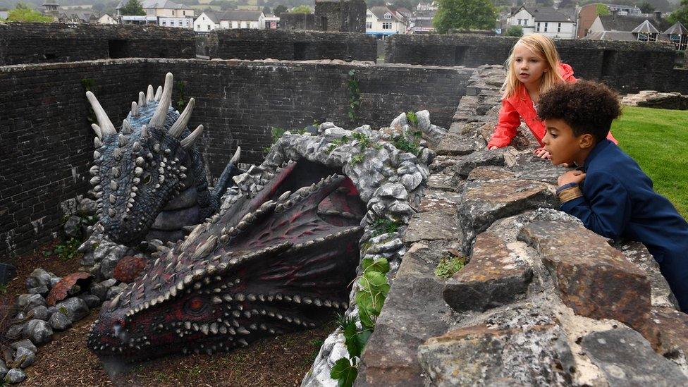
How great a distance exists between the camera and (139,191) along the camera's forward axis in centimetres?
568

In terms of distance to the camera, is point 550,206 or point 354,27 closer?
point 550,206

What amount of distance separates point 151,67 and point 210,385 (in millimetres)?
8435

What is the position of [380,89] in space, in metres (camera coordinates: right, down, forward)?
(0.67, -1.92, 10.44)

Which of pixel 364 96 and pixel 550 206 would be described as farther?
pixel 364 96

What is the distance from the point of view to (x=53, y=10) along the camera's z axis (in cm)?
5797

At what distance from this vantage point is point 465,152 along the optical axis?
442cm

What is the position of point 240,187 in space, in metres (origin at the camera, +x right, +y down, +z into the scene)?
(-1.18, -0.07, 6.35)

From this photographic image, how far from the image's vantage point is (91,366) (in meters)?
5.02

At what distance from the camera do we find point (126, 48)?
14070 millimetres

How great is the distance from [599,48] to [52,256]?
14.2m

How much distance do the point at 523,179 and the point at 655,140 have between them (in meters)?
7.18

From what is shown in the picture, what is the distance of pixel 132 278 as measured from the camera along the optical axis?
22.1ft

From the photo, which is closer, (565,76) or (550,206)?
(550,206)

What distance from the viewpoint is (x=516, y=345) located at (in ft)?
4.97

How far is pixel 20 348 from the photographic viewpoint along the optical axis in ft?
18.2

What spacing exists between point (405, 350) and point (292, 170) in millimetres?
3888

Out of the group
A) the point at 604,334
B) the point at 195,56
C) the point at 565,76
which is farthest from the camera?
the point at 195,56

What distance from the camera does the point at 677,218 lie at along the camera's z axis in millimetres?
2334

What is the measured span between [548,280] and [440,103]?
8.47 metres

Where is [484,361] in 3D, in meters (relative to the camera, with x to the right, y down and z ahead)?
(0.37, 0.45, 1.49)

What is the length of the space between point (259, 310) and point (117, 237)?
1.86 meters

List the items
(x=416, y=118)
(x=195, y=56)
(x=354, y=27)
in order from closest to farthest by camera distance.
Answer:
(x=416, y=118) → (x=195, y=56) → (x=354, y=27)
